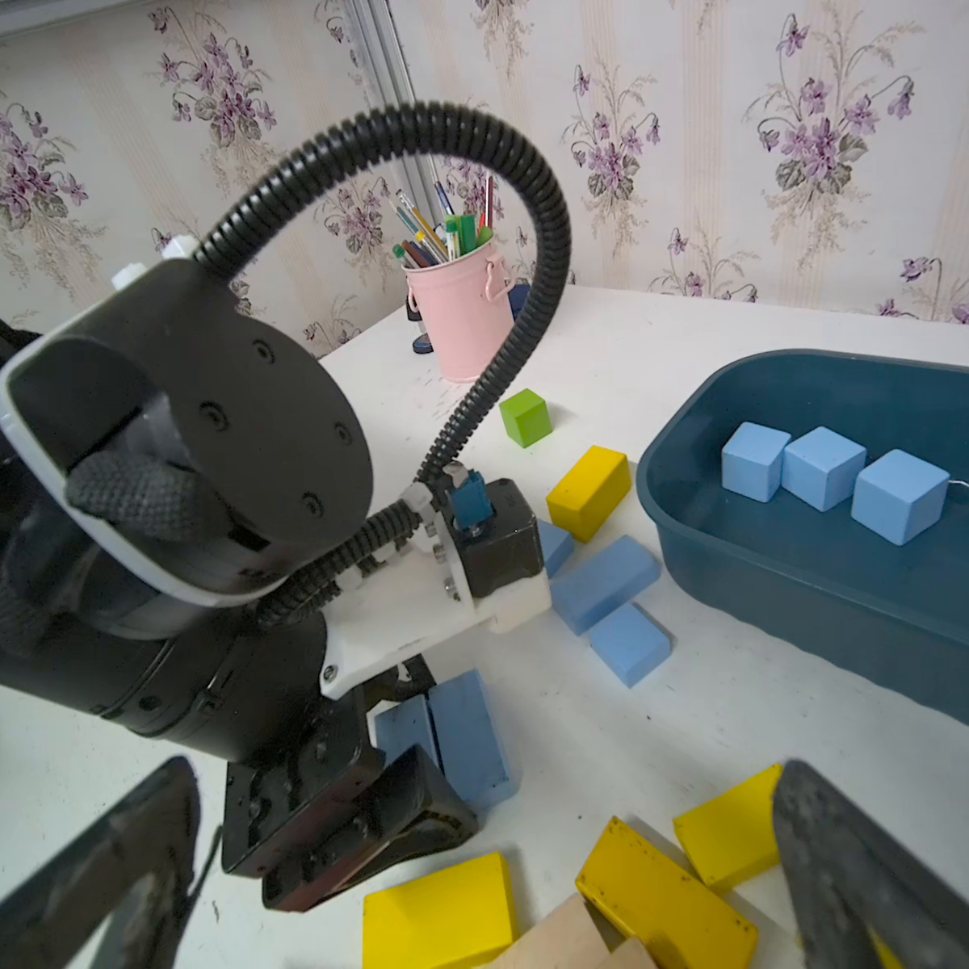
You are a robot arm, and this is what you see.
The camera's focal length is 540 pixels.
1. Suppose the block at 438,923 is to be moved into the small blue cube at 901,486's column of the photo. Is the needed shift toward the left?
no
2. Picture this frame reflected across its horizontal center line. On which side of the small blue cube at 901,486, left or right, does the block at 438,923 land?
left
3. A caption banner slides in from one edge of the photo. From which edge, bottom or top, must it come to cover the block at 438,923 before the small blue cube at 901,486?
bottom
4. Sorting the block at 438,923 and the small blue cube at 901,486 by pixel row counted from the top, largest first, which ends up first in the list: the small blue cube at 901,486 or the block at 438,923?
the block
